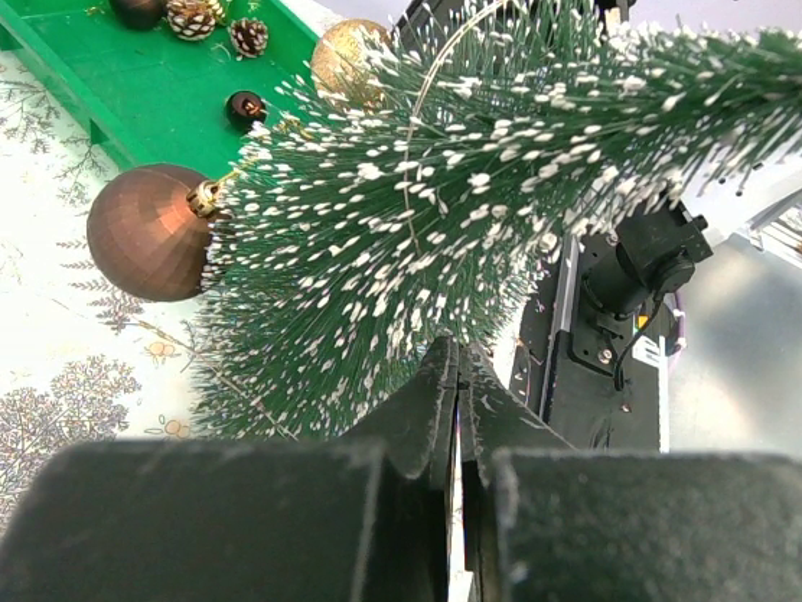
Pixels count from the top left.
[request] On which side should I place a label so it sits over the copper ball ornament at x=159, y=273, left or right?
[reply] left
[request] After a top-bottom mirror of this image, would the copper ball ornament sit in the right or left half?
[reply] left
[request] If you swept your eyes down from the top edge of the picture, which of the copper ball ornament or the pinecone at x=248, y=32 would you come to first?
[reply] the pinecone
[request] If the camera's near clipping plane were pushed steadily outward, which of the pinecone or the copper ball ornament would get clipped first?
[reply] the copper ball ornament
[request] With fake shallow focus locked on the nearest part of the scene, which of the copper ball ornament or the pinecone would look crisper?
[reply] the copper ball ornament
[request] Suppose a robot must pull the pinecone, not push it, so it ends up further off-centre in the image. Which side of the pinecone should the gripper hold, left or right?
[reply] left
